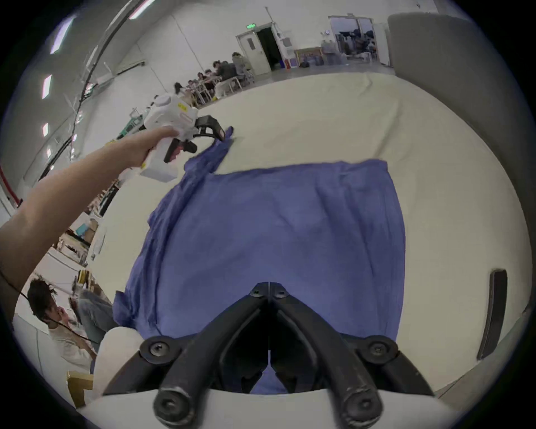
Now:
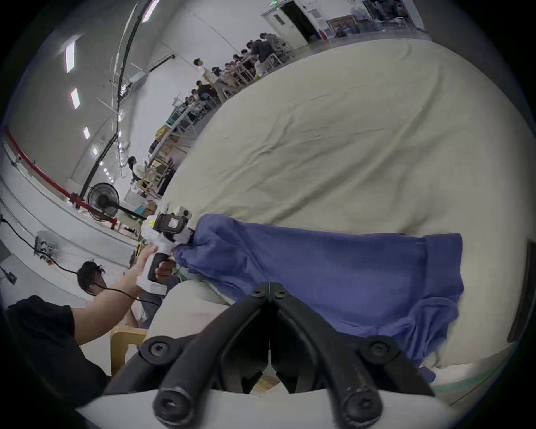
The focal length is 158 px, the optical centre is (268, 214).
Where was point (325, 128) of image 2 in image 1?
[265, 168]
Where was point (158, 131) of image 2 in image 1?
[104, 146]
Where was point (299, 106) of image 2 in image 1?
[243, 139]
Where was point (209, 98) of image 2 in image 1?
hidden
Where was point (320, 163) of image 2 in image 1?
[254, 211]
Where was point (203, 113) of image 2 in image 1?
hidden
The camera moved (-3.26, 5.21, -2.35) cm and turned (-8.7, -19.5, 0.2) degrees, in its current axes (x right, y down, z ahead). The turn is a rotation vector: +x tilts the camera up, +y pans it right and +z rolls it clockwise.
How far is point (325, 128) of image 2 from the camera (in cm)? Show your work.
In image 1: (265, 168)
Lens distortion: too large to triangulate
Estimated depth ≈ 31.4 cm
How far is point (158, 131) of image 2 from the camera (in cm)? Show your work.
In image 1: (104, 146)
Lens distortion: too large to triangulate
Estimated depth ≈ 98.8 cm
